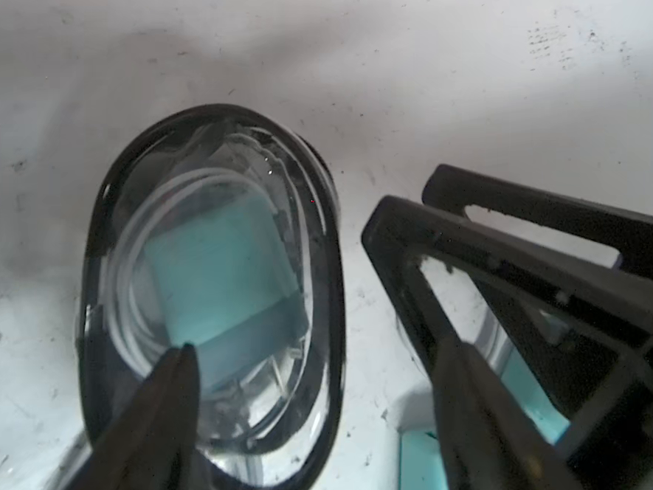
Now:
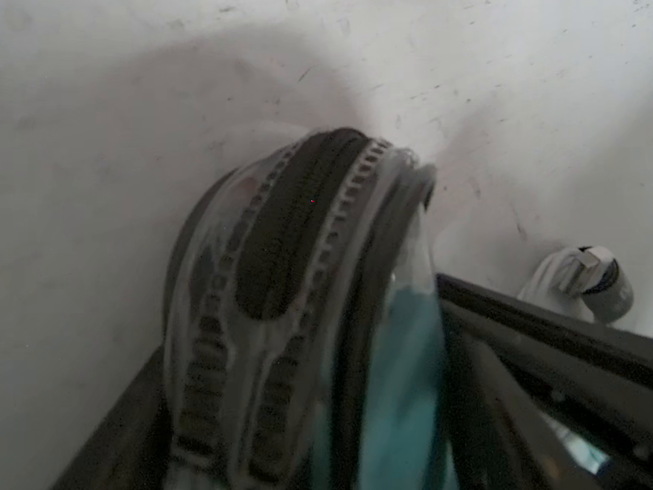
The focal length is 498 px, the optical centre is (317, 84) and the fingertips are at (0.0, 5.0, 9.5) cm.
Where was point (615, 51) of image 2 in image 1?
[511, 87]
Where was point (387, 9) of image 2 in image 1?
[290, 54]
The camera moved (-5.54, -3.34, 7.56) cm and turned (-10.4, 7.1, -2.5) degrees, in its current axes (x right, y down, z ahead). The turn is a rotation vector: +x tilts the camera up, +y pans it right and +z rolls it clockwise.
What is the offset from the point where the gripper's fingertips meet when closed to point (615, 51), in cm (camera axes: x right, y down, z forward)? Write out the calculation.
Match in image 1: (511, 87)
Lens distortion: small
Corrected for the turn = (511, 87) rotated by (10.4, -7.1, 2.5) degrees = (447, 4)
Parallax in x = 447 - 615 = -168 px
Pixels from centre = 447 - 317 = 130 px
Depth = (focal length · move right - pixels from centre · move ahead) / parallax = (498 · (-5.54) - 130 · 7.56) / (-168) = (-2758.92 - 982.8) / (-168) = -3741.72 / (-168) = 22.3 cm
Right of the camera = (x - centre x) · depth / focal length = (615 - 317) · 22.3 / 498 = 13.3 cm
Down from the camera = (y - centre y) · depth / focal length = (51 - 84) · 22.3 / 498 = -1.5 cm
Offset = (right, down, depth) - fingertips = (13.3, -1.5, 22.3) - (0.0, 5.0, 9.5) = (13.3, -6.5, 12.8) cm
Between the fingers? no
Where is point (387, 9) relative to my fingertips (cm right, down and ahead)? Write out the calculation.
Match in image 1: (290, 54)
Lens distortion: small
Corrected for the turn = (290, 54) rotated by (10.4, -7.1, 2.5) degrees = (229, -43)
Parallax in x = 229 - 387 = -158 px
Pixels from centre = 229 - 317 = -88 px
Depth = (focal length · move right - pixels from centre · move ahead) / parallax = (498 · (-5.54) - (-88) · 7.56) / (-158) = (-2758.92 - (-665.28)) / (-158) = -2093.64 / (-158) = 13.3 cm
Right of the camera = (x - centre x) · depth / focal length = (387 - 317) · 13.3 / 498 = 1.9 cm
Down from the camera = (y - centre y) · depth / focal length = (9 - 84) · 13.3 / 498 = -2.0 cm
Offset = (right, down, depth) - fingertips = (1.9, -2.0, 13.3) - (0.0, 5.0, 9.5) = (1.9, -7.0, 3.8) cm
Between the fingers? no
